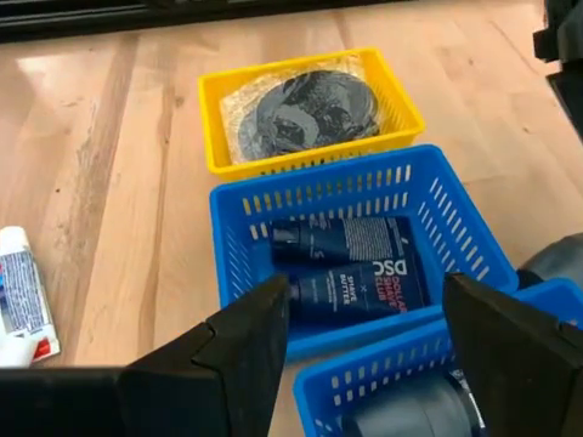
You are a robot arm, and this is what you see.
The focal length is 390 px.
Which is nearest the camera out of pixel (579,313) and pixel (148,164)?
pixel (579,313)

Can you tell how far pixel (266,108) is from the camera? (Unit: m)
0.307

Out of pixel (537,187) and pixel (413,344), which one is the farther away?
pixel (537,187)

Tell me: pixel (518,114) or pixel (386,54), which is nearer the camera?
pixel (518,114)

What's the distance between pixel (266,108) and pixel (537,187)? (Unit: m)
0.223

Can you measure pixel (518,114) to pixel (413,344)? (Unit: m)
0.275

